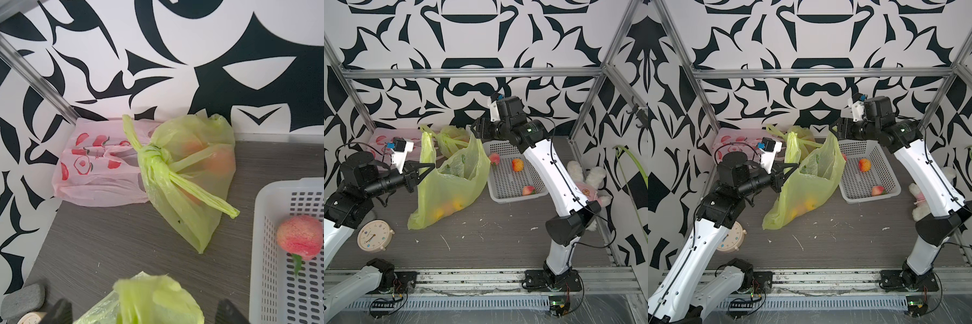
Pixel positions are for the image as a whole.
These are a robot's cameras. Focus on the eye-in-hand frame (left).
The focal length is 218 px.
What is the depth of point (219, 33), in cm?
36.4
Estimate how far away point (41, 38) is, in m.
0.517
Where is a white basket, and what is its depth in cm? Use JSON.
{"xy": [258, 258], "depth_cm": 31.4}
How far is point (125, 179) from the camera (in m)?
0.606
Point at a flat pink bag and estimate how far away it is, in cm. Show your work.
Position in the image: (98, 167)
Opposite edges: (99, 206), (101, 121)
Apparent span = sqrt((101 - 99)**2 + (206 - 121)**2) = 85 px
Real span ~ 24.9 cm
Distance from the camera = focal length * real span / apparent span = 218 * 24.9 / 85 = 63.9 cm
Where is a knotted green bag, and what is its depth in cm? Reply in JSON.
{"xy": [186, 177], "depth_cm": 39.0}
